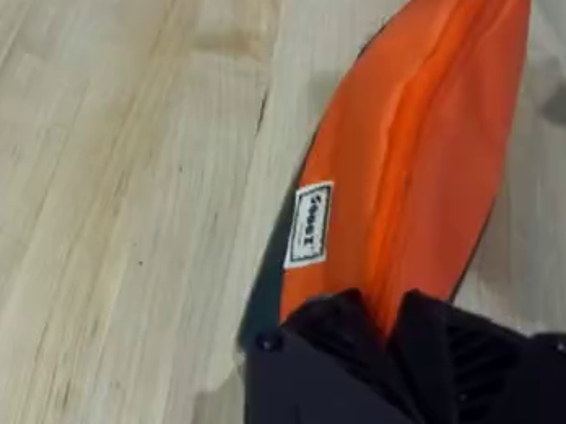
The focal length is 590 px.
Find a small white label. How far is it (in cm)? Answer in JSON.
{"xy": [308, 241], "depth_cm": 23.5}
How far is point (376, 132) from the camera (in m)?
0.209
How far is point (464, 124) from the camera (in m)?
0.225
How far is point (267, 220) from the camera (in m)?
0.287
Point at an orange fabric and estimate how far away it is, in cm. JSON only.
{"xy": [415, 125], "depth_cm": 20.6}
